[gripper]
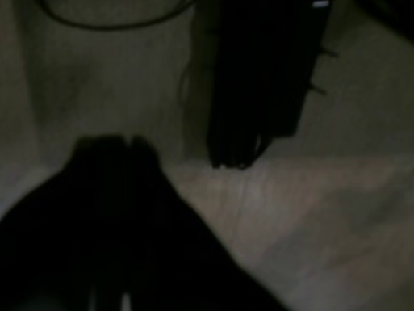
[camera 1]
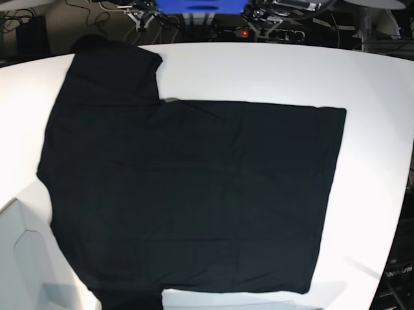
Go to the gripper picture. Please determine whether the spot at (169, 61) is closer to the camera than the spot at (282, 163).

Yes.

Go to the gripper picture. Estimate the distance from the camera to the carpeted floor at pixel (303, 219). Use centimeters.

92.4 cm.

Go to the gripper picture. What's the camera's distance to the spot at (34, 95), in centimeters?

66.4 cm.

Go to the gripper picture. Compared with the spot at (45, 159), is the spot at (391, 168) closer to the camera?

No.

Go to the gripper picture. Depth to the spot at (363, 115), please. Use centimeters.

78.7 cm.

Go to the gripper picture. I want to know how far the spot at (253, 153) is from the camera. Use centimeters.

74.7 cm.

